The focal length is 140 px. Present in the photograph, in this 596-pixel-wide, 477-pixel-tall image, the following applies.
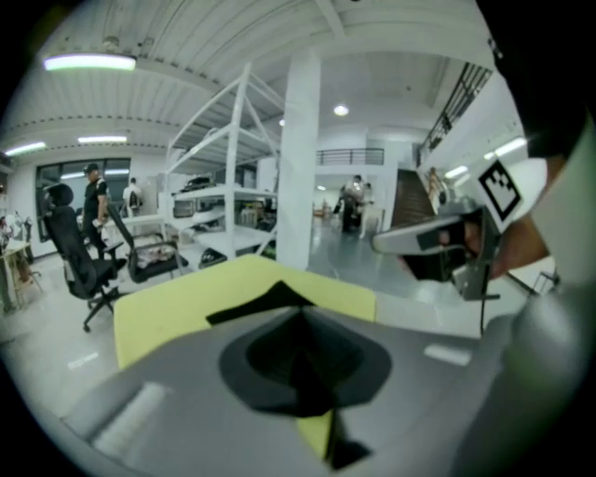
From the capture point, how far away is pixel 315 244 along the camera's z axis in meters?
2.482

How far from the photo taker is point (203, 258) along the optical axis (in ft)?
4.524

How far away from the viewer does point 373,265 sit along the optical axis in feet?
5.739

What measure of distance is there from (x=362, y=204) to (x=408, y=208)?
1.222 meters

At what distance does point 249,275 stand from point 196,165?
1841 millimetres

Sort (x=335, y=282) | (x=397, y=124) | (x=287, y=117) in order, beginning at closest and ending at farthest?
(x=335, y=282), (x=287, y=117), (x=397, y=124)

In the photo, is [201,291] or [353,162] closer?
[201,291]

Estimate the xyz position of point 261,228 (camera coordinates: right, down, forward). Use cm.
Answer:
(-47.5, -12.5, 171.4)

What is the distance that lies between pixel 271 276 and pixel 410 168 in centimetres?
725.2

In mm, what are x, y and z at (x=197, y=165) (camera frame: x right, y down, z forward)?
(-1320, -958, 1474)

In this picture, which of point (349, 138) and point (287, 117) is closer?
point (287, 117)

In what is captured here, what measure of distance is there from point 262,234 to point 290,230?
1.230ft

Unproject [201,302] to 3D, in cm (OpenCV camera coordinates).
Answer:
(-29.0, 19.0, 34.8)

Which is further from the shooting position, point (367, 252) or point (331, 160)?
point (331, 160)

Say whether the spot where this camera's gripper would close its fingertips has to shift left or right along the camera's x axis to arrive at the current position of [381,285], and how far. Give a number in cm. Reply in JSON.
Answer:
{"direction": "right", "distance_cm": 83.3}

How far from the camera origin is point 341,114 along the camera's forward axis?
15.452 ft

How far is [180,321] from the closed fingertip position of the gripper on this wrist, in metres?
0.382

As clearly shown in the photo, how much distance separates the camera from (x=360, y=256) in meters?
2.014

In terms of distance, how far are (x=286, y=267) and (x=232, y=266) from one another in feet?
0.776

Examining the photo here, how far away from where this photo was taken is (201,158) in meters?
1.261

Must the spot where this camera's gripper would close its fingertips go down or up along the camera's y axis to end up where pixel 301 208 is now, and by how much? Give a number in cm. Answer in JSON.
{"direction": "up", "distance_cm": 30.7}

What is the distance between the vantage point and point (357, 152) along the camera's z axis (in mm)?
5577

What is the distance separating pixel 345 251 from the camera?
220.9 centimetres

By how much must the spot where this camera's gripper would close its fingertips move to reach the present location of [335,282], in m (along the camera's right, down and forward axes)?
(0.128, 0.111, 0.391)

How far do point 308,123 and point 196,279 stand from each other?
4.336ft

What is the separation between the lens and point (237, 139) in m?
0.729

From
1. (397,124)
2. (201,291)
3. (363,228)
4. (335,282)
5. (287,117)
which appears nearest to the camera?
(201,291)
